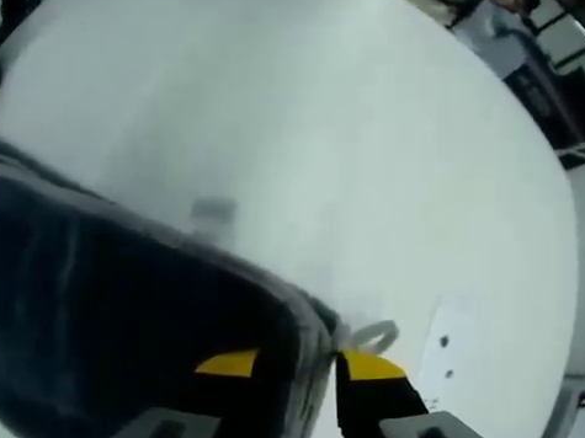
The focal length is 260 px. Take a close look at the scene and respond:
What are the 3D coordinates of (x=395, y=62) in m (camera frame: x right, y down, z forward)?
(0.108, -0.167, 0.225)

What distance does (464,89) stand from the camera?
0.265 metres

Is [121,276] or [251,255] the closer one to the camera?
[121,276]

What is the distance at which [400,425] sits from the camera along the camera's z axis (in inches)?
2.04

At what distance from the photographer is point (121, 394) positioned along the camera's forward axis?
9.4 cm

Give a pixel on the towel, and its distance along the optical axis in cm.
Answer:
(92, 309), 10.0 cm

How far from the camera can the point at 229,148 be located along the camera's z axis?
153 millimetres

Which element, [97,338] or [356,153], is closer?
[97,338]

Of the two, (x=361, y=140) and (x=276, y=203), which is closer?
(x=276, y=203)

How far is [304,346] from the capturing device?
0.117 metres

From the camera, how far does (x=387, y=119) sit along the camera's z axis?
197 mm

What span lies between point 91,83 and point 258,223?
0.170 meters

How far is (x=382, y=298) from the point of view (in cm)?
16.1

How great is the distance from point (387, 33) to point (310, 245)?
0.889 feet

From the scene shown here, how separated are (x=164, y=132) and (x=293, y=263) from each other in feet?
0.375

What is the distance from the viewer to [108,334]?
0.328 ft

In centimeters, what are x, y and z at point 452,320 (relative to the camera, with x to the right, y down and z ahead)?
(13.4, 8.3, 17.7)

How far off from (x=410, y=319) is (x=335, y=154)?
0.129 m
